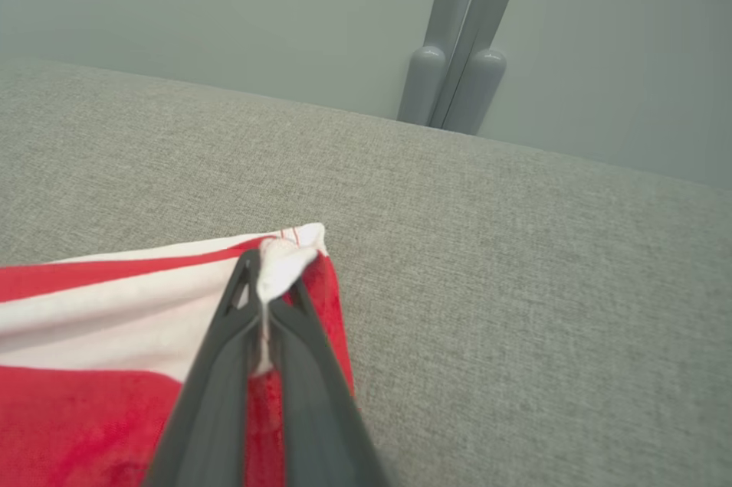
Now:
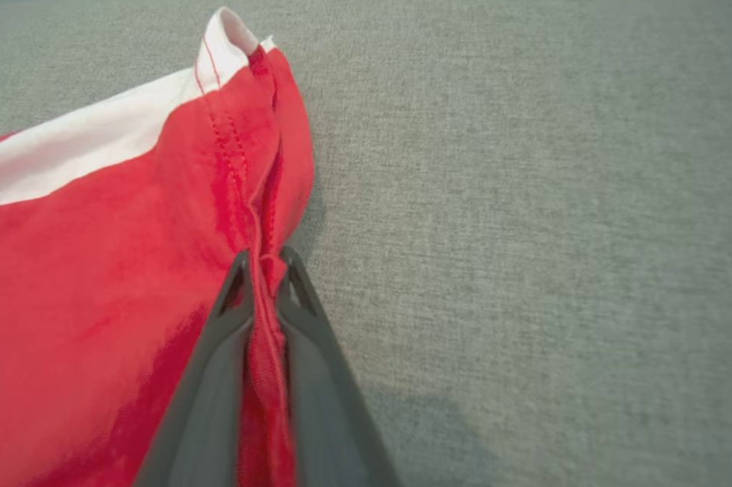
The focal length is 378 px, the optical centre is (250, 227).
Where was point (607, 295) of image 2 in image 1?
out of view
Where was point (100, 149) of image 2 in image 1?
[124, 327]
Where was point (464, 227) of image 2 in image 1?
out of view
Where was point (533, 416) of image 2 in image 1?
out of view
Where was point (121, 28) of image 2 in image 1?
[171, 149]
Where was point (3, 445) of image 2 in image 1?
out of view
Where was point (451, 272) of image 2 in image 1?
out of view
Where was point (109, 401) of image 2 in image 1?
out of view
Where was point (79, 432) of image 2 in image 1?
out of view
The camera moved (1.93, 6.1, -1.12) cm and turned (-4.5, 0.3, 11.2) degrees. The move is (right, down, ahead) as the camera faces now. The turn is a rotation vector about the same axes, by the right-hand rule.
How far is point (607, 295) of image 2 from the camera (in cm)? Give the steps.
Match in image 1: out of view, so can't triangulate
Estimated depth ≈ 9.6 cm
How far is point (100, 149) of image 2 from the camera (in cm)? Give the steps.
Match in image 1: (124, 327)
Lens distortion: small
Without the rotation = (124, 327) rotated by (4.5, -0.3, -11.2) degrees = (143, 318)
Shift in y = 318 - 149 = 169 px
Pixels from centre = 318 - 227 = 91 px
Depth = (focal length * move down - pixels from centre * move ahead) / shift = (378 * 6.1 - 91 * (-1.12)) / 169 = (2305.8 - (-101.92)) / 169 = 2407.72 / 169 = 14.2 cm
